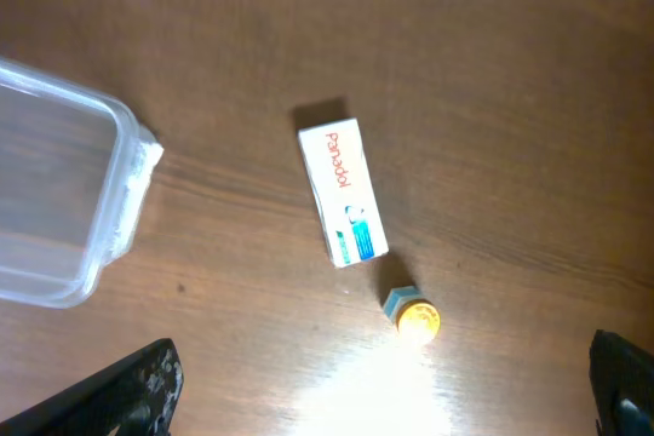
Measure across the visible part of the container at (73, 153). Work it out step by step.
True span: about 13.2 cm
Opposite edges: (73, 84), (73, 304)
Span in the image = 304 - 84 = 220 px
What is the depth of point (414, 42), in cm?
37.2
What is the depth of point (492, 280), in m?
0.417
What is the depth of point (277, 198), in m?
0.357
